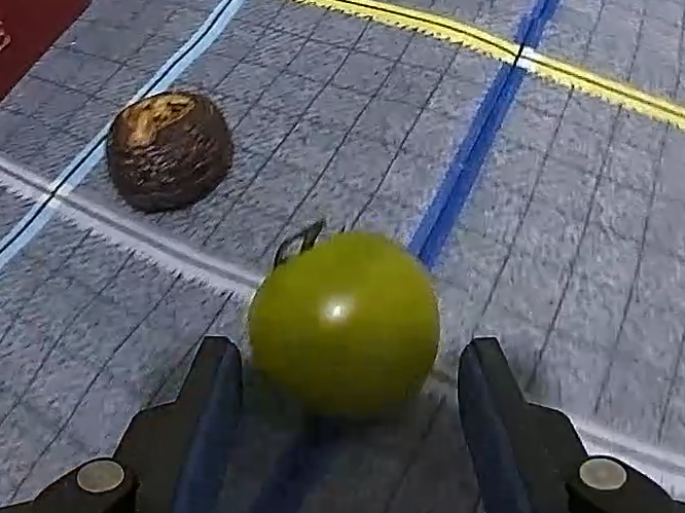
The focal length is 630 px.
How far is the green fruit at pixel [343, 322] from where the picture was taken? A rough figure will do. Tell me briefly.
From the lens, the green fruit at pixel [343, 322] is about 11 centimetres away.
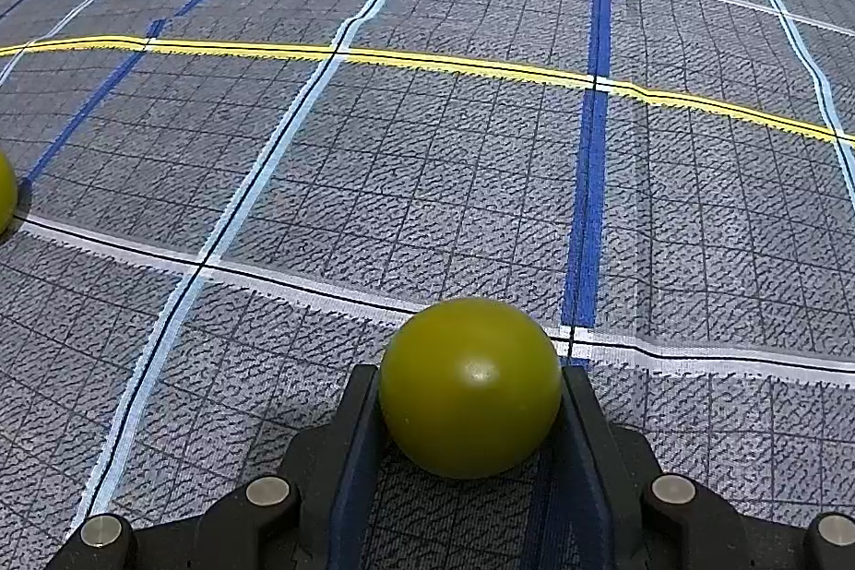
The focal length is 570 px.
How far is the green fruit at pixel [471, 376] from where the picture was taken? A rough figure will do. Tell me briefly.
From the lens, the green fruit at pixel [471, 376] is about 10 centimetres away.
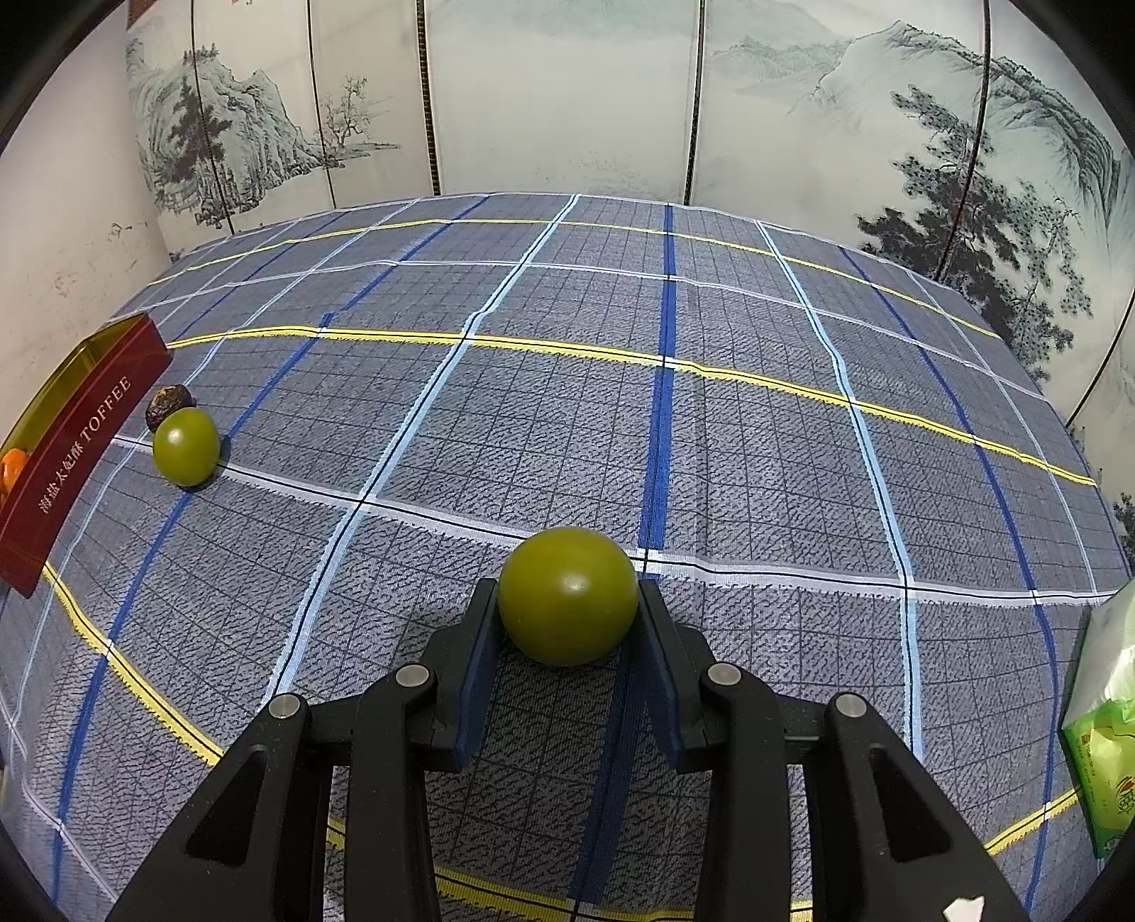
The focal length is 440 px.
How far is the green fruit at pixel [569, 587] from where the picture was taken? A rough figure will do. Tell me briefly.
From the lens, the green fruit at pixel [569, 587] is about 9 centimetres away.
